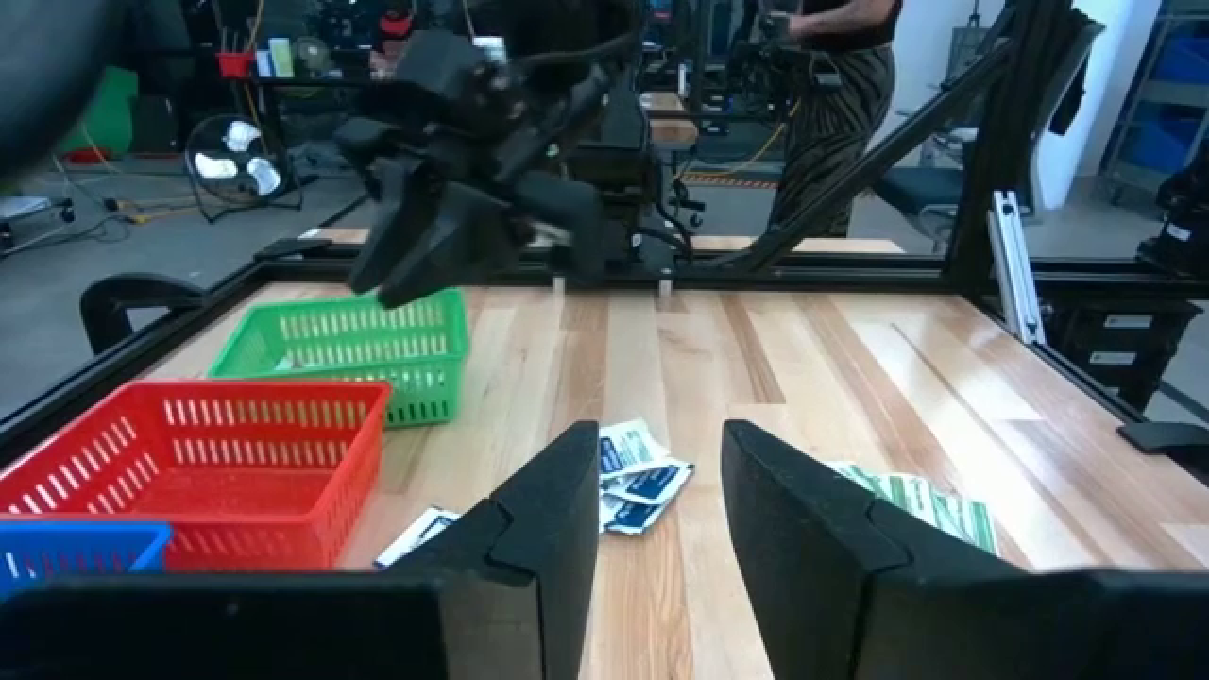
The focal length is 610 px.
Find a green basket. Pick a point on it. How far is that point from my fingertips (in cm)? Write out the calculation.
Where the fingertips would meet: at (665, 453), depth: about 11.0 cm
Green basket: at (322, 339), depth: about 46.3 cm
Forward = object depth - fingertip depth = 46.3 - 11.0 = 35.3 cm
Right of the fingertips: about -22.8 cm
Down from the fingertips: about -2.4 cm
Distance = sqrt(forward^2 + right^2 + down^2) = sqrt(35.3^2 + (-22.8)^2 + (-2.4)^2) = 42.1 cm
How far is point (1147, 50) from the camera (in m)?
3.488
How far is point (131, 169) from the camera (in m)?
4.445
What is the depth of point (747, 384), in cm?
46.7
